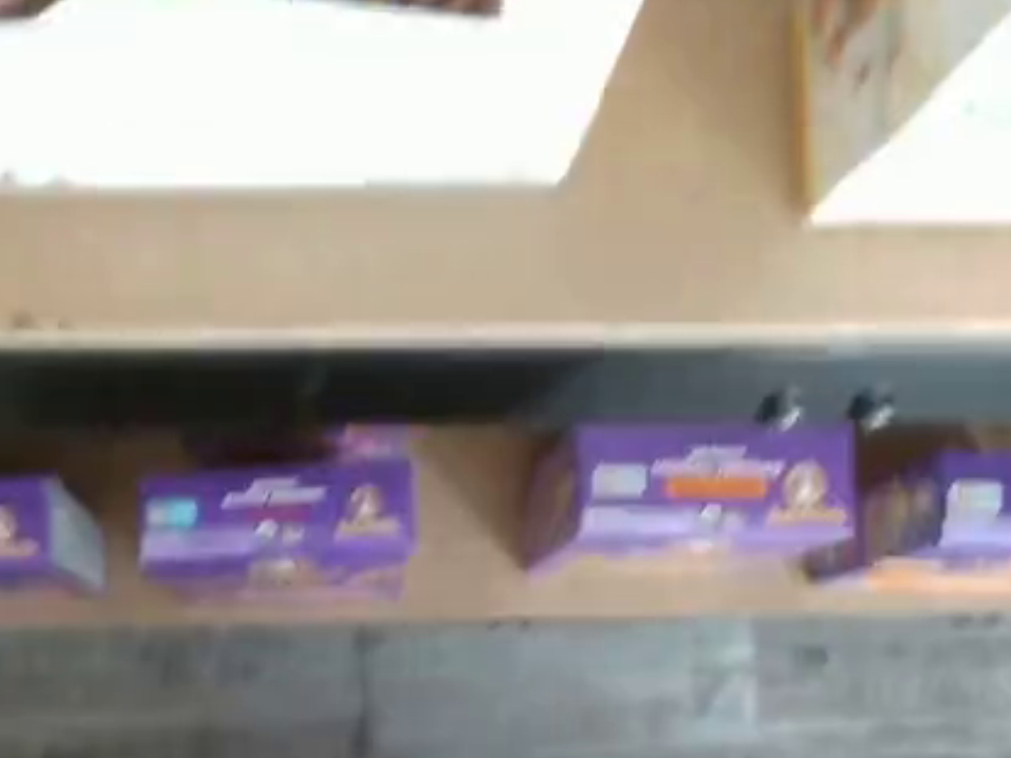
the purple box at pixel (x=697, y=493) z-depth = 732 mm
